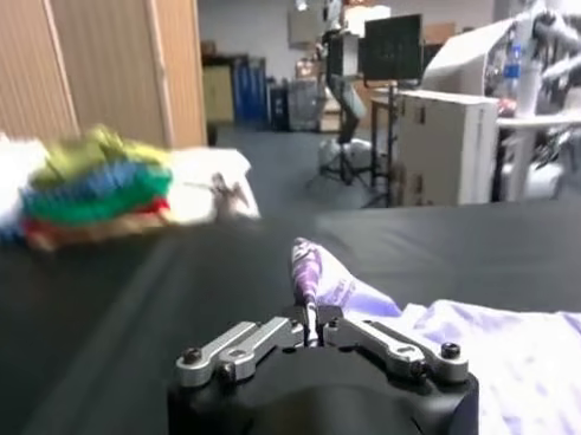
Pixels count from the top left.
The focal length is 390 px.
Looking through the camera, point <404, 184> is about 192.9 cm away.
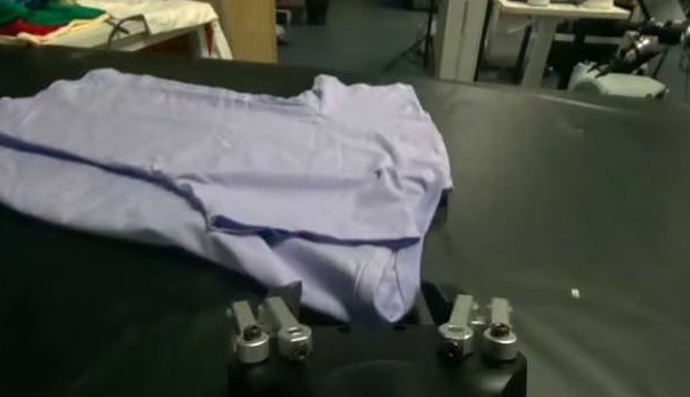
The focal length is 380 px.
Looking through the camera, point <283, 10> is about 459.6 cm away.
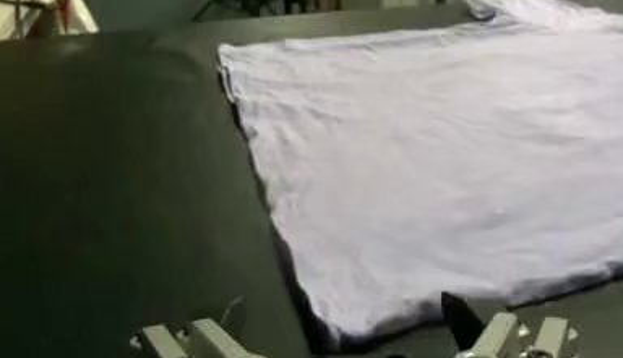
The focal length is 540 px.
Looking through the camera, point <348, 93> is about 47.6 cm away.
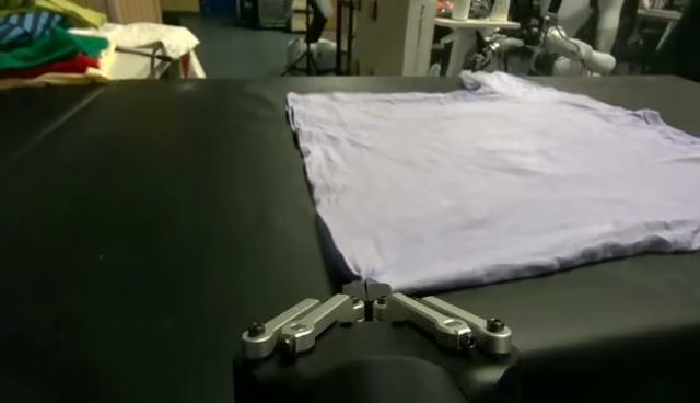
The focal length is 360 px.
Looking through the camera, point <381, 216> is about 30.6 cm away.
